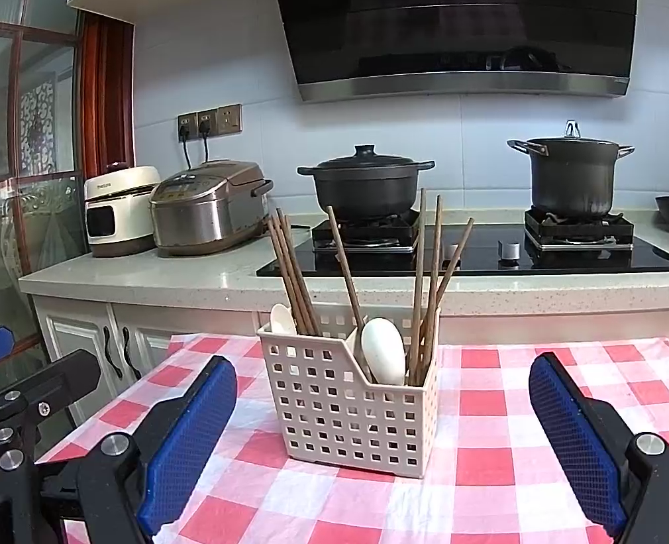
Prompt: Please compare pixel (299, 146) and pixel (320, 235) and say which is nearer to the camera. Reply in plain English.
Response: Should be pixel (320, 235).

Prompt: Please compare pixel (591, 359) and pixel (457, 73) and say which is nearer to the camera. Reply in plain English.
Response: Should be pixel (591, 359).

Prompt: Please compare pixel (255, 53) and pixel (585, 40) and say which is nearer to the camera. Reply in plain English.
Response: Should be pixel (585, 40).

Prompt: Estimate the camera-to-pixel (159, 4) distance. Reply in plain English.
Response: It's 44.2 inches away.

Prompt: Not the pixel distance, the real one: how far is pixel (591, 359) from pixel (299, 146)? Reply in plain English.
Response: Roughly 39.1 inches.

